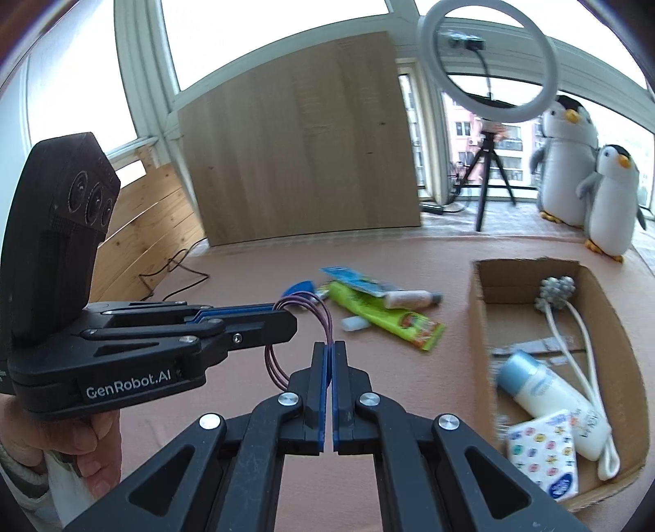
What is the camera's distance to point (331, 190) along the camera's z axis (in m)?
0.483

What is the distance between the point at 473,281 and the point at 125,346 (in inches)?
11.34

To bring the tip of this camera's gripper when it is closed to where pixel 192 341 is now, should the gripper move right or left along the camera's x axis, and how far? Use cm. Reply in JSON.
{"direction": "left", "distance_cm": 5.2}

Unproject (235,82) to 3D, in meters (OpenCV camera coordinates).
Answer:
(-0.210, -0.452, 0.402)

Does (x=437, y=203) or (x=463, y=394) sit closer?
(x=463, y=394)

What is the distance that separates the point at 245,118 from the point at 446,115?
434mm

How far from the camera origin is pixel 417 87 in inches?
15.04

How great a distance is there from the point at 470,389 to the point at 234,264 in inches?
19.38

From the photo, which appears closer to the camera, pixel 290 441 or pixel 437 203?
pixel 290 441

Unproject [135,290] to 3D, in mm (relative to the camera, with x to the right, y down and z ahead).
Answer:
(-476, 16, 487)

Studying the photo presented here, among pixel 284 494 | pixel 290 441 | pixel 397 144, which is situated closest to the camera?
pixel 290 441

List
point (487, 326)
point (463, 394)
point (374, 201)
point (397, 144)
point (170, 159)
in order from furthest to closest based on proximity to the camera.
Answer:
point (170, 159), point (374, 201), point (397, 144), point (487, 326), point (463, 394)

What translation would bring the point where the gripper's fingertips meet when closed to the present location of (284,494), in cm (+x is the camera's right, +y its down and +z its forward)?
(-4.0, 15.0, 3.5)

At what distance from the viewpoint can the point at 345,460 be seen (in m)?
0.182

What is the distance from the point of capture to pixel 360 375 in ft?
0.316

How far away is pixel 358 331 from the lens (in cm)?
29.9

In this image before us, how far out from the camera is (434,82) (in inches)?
12.81

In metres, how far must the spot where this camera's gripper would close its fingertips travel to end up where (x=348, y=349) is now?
0.159

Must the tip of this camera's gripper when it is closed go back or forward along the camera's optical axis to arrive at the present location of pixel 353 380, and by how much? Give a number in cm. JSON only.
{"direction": "back", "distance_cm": 3.8}

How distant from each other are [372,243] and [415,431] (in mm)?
408

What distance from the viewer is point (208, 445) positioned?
0.053 m

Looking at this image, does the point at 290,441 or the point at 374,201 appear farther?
the point at 374,201

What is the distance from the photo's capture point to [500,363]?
20.9 cm

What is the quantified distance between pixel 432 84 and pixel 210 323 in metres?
0.556

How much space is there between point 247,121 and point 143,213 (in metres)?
0.358

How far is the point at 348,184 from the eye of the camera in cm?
46.5

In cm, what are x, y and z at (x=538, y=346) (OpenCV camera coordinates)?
(23.1, 6.9, 20.0)
